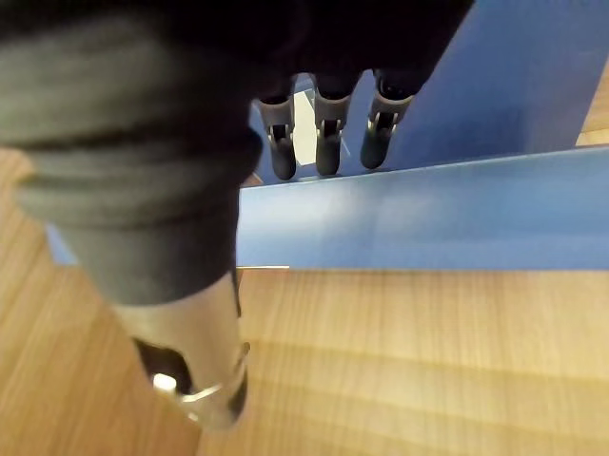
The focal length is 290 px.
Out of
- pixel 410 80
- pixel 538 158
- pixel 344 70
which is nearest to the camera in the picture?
pixel 344 70

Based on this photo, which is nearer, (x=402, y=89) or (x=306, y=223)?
(x=402, y=89)

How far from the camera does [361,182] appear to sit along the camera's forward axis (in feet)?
0.411

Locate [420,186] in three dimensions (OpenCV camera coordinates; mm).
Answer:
(54, -22, 124)

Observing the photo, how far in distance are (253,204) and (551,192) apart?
4.95 inches

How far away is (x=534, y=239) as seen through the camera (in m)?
0.113

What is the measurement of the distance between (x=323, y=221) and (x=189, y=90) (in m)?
0.102

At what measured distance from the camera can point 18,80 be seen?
4.0 cm

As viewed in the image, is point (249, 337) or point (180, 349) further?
point (249, 337)

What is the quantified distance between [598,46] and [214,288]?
11.06 inches

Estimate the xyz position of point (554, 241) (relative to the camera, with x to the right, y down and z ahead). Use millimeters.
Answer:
(100, 1, 110)

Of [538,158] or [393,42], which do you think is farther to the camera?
[538,158]

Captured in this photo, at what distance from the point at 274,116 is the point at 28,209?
0.104 m

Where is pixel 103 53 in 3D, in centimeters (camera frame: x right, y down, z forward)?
(-2.6, -2.5, 4.0)

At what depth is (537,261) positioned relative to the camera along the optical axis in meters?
0.113

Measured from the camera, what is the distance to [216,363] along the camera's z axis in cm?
7.2

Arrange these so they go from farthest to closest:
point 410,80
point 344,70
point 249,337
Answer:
1. point 249,337
2. point 410,80
3. point 344,70

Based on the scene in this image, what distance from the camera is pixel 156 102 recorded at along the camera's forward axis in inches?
1.72

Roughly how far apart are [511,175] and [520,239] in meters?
0.026

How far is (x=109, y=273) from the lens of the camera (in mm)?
60

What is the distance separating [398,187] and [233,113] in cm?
9.5

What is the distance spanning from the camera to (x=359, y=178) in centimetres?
12.5

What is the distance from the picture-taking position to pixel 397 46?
0.209 ft
